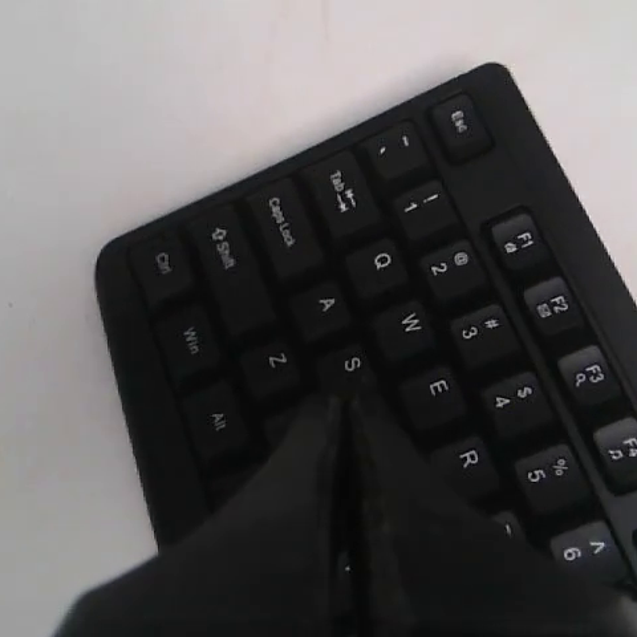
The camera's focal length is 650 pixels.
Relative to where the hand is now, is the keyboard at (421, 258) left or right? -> Right, I think.
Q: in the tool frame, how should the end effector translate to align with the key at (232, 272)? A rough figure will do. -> Just 3 cm left and 1 cm up.
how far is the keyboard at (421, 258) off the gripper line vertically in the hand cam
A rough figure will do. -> I'd say 2 cm up.
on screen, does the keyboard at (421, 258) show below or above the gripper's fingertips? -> The keyboard at (421, 258) appears above the gripper's fingertips in the image.
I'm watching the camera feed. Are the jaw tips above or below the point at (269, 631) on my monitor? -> In the photo, the jaw tips are above the point at (269, 631).
